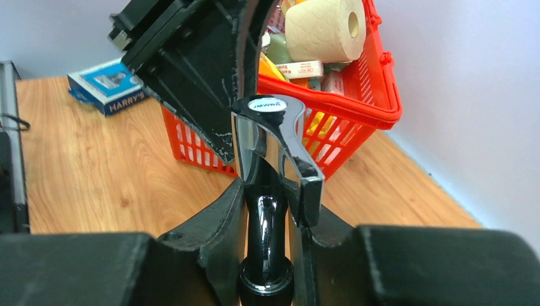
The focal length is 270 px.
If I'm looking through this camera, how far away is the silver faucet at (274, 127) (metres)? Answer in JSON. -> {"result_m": 0.092}
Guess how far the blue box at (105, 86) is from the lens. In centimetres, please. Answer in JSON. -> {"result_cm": 52.9}
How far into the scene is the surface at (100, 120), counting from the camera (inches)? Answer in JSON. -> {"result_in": 20.2}
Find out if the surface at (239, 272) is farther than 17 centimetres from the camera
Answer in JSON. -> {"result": false}
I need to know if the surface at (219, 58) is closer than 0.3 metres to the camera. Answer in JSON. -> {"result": true}
